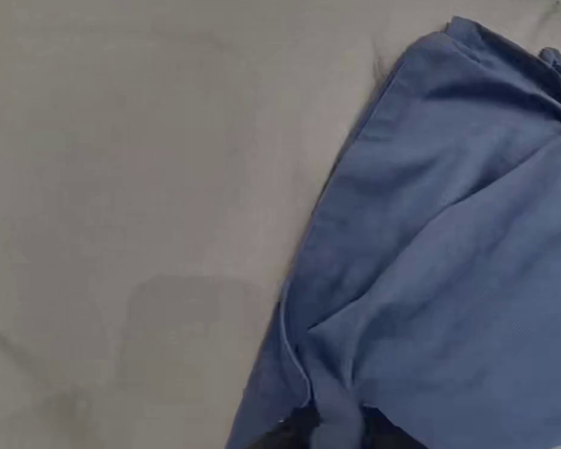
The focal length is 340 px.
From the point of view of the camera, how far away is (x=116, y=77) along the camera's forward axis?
0.612 feet

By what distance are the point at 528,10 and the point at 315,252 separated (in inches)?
28.02

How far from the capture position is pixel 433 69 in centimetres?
21.2

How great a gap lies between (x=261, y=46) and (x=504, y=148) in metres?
0.175

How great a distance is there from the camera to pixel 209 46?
0.688ft

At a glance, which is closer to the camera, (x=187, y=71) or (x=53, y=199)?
(x=53, y=199)

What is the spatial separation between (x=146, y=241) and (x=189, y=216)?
0.021 metres

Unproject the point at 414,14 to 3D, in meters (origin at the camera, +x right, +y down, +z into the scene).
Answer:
(0.126, -0.220, 0.292)

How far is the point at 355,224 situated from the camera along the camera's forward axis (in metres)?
0.155

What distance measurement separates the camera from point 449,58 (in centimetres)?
22.1

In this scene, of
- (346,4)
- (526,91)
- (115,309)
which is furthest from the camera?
(346,4)

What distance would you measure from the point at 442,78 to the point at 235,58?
141 mm

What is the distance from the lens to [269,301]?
135mm

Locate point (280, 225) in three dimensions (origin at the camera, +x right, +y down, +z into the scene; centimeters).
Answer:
(0.0, 0.0, 15.1)

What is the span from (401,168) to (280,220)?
0.071 m

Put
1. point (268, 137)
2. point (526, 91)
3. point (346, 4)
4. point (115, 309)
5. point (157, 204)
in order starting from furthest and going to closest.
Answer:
1. point (346, 4)
2. point (526, 91)
3. point (268, 137)
4. point (157, 204)
5. point (115, 309)

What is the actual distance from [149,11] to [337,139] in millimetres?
192

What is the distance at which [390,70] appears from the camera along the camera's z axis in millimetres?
221

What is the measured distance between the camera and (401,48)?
0.244 m

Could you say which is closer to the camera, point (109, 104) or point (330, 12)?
point (109, 104)

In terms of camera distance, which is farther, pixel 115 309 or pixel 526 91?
pixel 526 91

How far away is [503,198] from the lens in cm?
16.7

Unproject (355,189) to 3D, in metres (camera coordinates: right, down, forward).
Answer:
(0.037, -0.018, 0.164)
